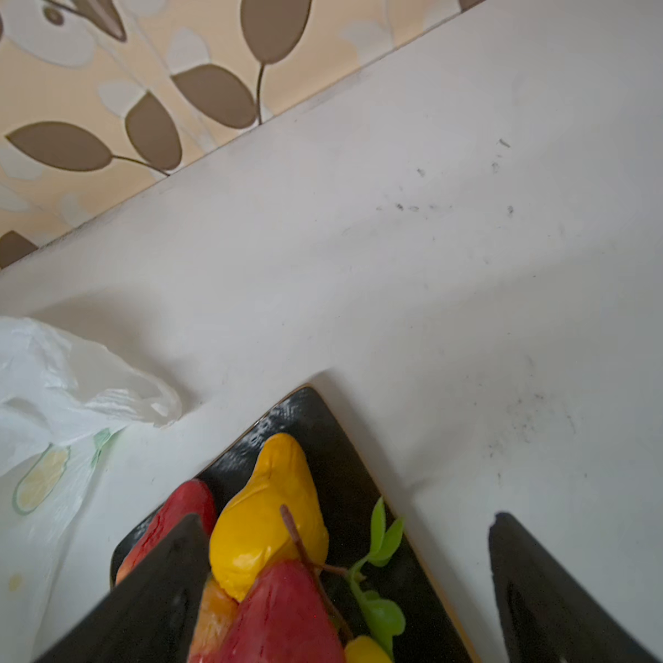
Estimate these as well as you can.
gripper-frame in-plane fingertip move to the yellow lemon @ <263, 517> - left: 4 centimeters, then down: 8 centimeters
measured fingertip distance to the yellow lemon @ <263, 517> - 12 centimeters
